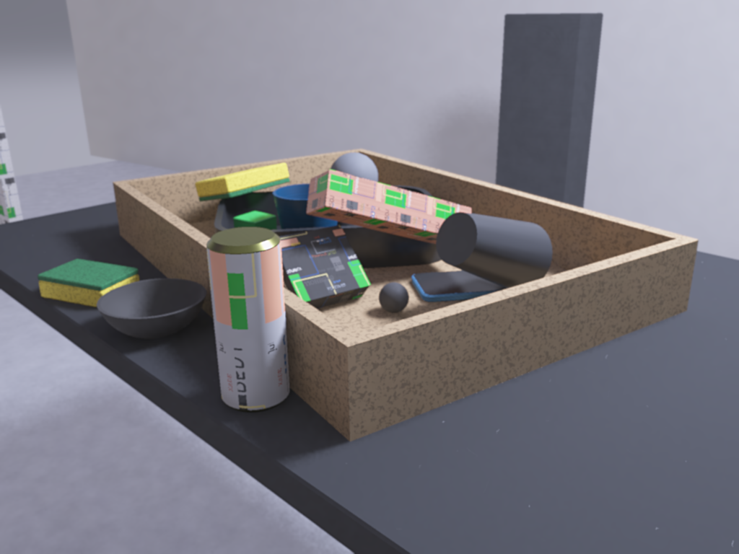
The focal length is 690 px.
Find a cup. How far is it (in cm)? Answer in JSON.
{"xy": [495, 248], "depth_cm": 64.6}
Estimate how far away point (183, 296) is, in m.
0.70
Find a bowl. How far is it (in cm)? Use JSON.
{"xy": [152, 304], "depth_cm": 69.7}
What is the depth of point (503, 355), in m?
0.56
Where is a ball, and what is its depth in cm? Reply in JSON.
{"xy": [393, 297], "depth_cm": 67.3}
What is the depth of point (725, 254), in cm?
284.3
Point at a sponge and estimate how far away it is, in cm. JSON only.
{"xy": [242, 182], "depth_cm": 90.0}
